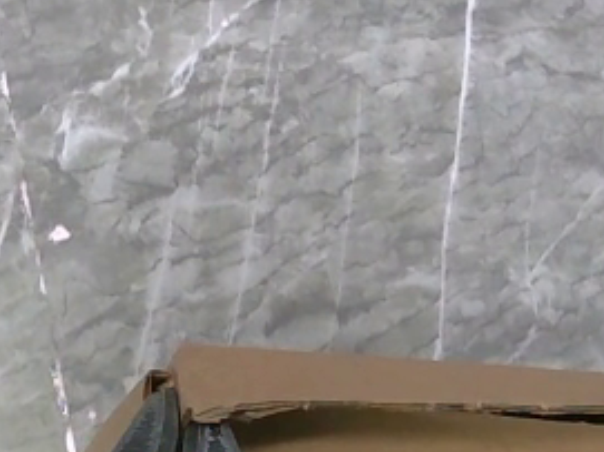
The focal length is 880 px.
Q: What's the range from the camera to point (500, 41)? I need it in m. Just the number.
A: 0.375
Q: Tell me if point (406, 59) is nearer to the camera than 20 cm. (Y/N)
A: N
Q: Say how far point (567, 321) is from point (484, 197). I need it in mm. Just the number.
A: 57
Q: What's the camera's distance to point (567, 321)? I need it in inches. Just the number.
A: 13.4
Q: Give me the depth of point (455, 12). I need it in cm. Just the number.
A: 37.2
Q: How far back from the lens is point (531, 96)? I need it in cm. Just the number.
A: 37.0
